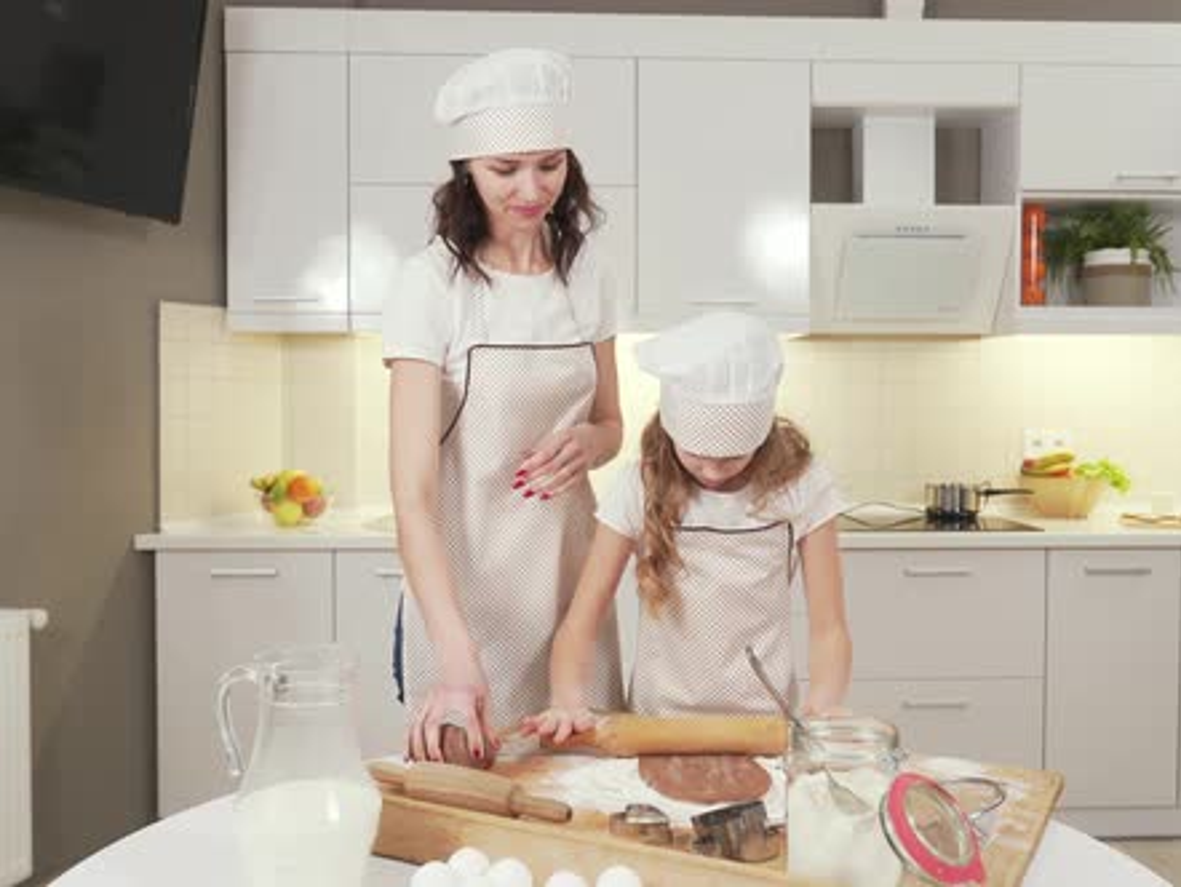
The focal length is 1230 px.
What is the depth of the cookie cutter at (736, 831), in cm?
104.9
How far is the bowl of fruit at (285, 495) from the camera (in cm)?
331.2
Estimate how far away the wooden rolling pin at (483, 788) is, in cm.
109.7
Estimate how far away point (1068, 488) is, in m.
3.586
